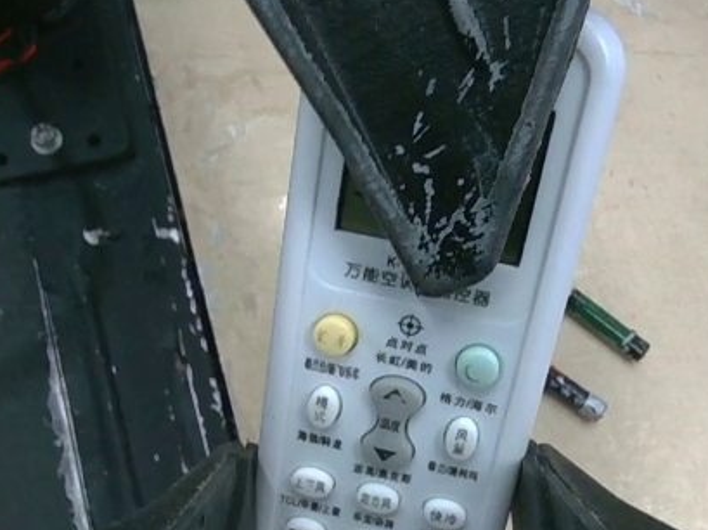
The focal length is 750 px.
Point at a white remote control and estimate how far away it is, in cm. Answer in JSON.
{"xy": [407, 373], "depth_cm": 12.9}
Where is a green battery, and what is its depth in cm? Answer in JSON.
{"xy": [585, 310], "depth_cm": 33.8}
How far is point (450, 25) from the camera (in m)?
0.100
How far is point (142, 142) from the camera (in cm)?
34.3
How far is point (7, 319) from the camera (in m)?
0.311
